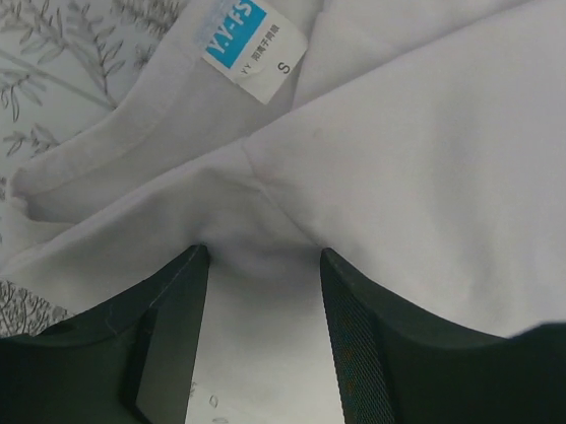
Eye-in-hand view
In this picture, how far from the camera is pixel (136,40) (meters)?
0.124
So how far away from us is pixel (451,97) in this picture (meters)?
0.142
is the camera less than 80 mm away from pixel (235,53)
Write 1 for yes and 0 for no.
0
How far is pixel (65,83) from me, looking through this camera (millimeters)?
126
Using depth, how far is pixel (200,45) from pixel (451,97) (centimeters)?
8.8
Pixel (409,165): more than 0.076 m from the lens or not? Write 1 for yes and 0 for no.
1
